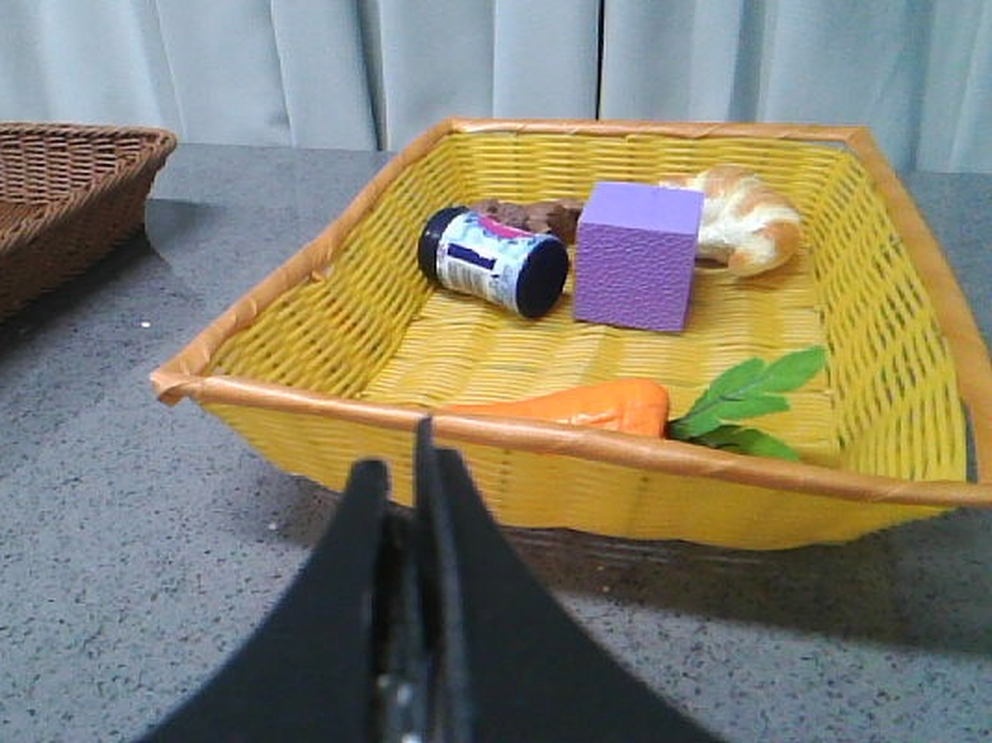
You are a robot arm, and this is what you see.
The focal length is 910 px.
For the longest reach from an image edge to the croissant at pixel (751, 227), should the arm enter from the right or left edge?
Left
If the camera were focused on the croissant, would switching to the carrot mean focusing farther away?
No
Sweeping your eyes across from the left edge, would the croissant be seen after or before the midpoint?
After
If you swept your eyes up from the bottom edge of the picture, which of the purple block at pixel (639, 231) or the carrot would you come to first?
The carrot
